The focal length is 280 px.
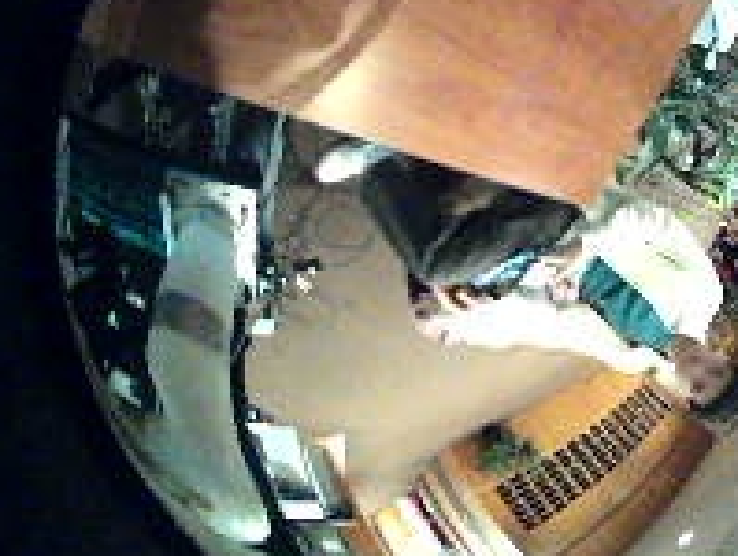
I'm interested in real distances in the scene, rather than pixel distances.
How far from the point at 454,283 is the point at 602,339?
483 millimetres

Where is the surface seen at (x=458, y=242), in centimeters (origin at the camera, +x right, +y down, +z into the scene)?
(20.2, -7.9, 65.4)

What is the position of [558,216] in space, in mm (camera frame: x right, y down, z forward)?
(452, -138, 578)

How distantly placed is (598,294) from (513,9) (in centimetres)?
79.9

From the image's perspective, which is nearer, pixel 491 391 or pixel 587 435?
pixel 491 391

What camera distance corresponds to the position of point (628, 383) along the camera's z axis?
3706 millimetres

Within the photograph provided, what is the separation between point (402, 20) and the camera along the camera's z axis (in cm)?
18.2

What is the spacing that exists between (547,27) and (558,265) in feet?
1.980

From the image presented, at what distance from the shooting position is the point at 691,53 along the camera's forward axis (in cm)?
19.4

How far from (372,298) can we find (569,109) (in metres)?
1.405

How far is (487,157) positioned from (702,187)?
33.64 inches

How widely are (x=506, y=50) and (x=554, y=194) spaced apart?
0.728 feet

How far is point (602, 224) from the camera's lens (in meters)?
0.517

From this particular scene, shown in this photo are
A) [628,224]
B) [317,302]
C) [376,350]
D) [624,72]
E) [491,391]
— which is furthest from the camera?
[491,391]

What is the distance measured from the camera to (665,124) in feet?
0.999

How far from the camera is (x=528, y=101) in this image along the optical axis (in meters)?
0.226

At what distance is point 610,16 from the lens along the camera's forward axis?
13.4 centimetres

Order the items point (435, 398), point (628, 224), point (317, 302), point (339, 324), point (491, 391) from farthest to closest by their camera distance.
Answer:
1. point (491, 391)
2. point (435, 398)
3. point (339, 324)
4. point (317, 302)
5. point (628, 224)

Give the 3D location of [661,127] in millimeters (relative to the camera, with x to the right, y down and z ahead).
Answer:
(621, -323, 315)

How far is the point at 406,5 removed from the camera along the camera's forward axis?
0.566ft

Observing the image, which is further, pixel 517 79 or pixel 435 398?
pixel 435 398

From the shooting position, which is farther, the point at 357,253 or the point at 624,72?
the point at 357,253

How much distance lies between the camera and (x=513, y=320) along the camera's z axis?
703 millimetres
